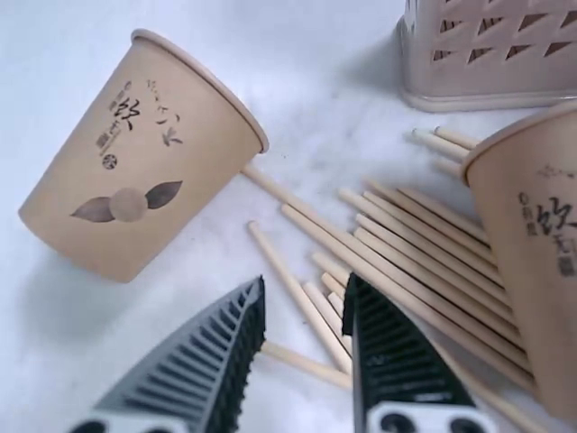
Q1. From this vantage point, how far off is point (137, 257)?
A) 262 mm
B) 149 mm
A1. B) 149 mm

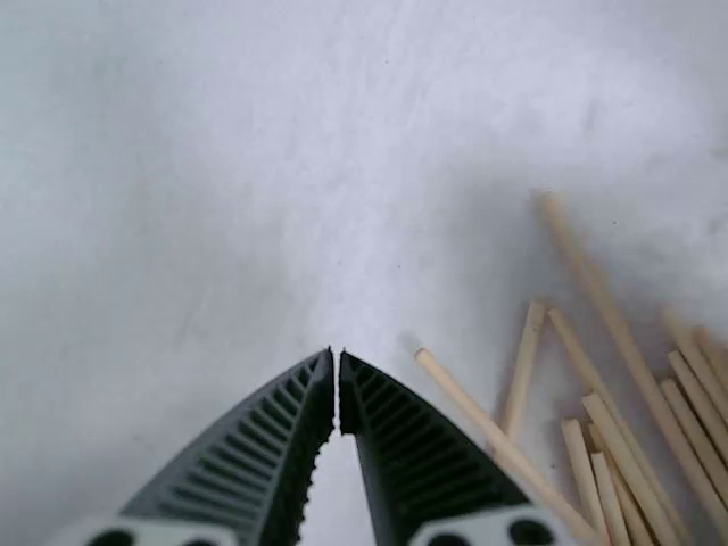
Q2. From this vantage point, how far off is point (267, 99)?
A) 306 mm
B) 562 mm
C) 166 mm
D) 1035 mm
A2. C) 166 mm

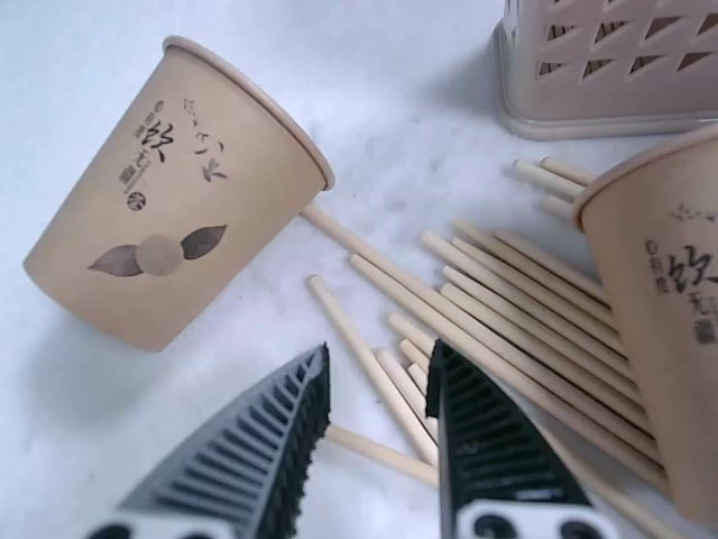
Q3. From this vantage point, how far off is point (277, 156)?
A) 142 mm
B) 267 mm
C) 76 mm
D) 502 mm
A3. A) 142 mm

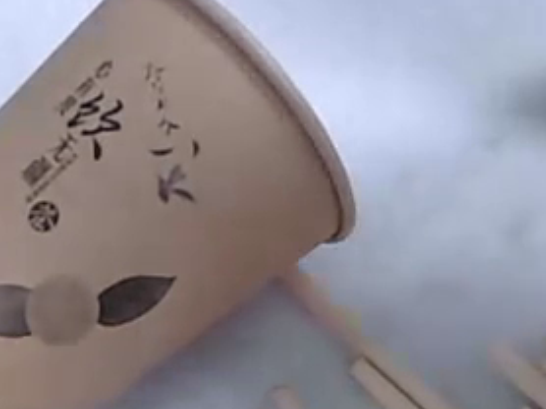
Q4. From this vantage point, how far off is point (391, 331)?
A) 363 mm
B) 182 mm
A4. B) 182 mm

